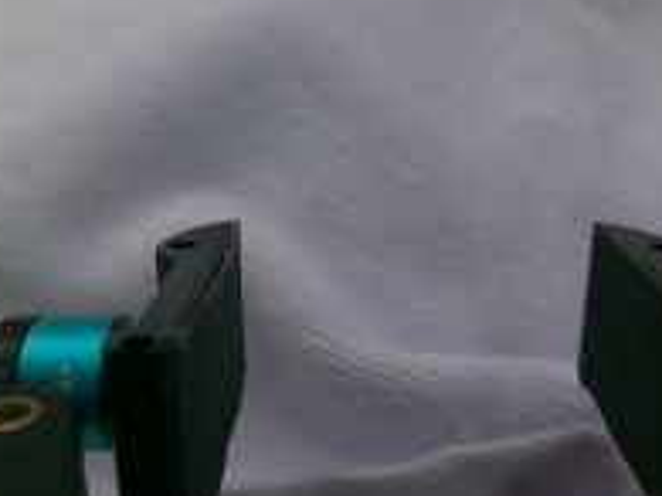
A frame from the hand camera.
The spot at (534, 477) or the spot at (307, 144), which one's closer? Answer in a sentence.
Between the spot at (307, 144) and the spot at (534, 477), the one more in the foreground is the spot at (534, 477).
What depth would a depth sensor at the camera report for the spot at (415, 297), in centimeters? Answer in a sentence.
From the lens, the spot at (415, 297) is about 15.4 cm away.
Compared with the spot at (463, 188), is the spot at (127, 293) closer to the camera?
Yes.
What's the depth to the spot at (432, 212), in centimeters? Tell me briefly.
The depth of the spot at (432, 212) is 16.5 cm.
Find the distance between the spot at (504, 144) and the camera. Give it in centimeters. Answer in a sentence.
The range from the camera to the spot at (504, 144) is 17.4 cm.
